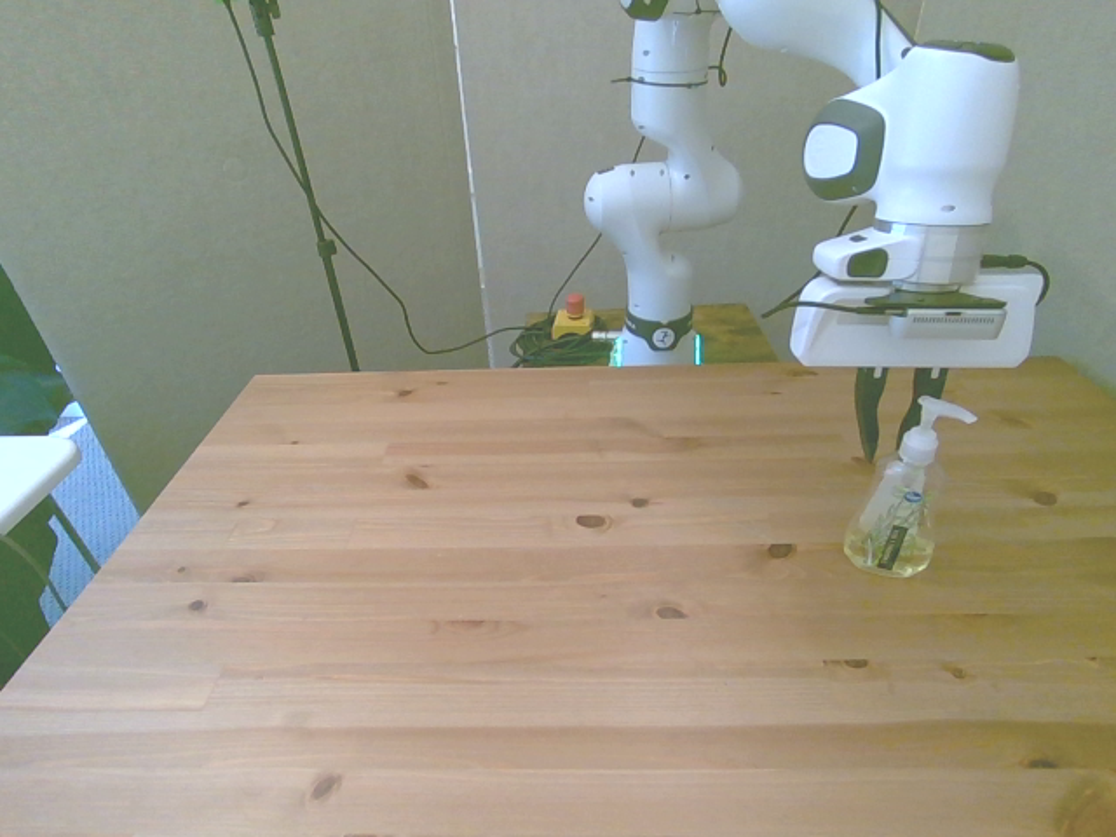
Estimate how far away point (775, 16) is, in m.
0.689
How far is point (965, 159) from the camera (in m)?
0.515
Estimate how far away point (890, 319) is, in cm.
58.9
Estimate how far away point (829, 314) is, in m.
0.589
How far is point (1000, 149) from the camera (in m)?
0.516
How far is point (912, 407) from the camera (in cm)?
64.1
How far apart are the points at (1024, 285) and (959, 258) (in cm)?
7.8
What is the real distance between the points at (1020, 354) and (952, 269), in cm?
11.7
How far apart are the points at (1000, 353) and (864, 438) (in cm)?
13.1
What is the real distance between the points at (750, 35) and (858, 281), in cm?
32.5
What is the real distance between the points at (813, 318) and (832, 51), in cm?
32.5
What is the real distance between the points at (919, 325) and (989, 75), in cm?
19.1
